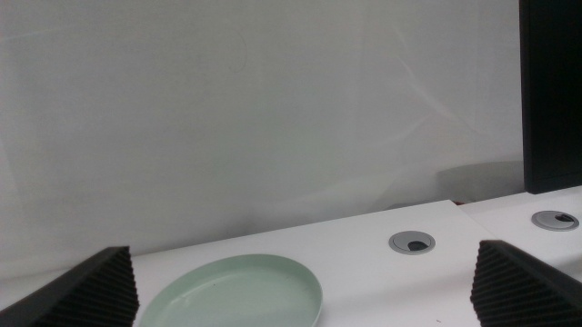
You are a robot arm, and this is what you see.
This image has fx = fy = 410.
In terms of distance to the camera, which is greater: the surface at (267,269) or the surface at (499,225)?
surface at (499,225)

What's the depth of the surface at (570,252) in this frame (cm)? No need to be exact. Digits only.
49

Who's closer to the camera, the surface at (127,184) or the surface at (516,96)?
surface at (127,184)

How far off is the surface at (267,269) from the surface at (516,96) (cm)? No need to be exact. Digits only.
48

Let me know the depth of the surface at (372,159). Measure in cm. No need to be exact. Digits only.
63

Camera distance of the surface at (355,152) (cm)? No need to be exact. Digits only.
62

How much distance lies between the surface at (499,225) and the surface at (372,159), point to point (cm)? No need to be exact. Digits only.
20

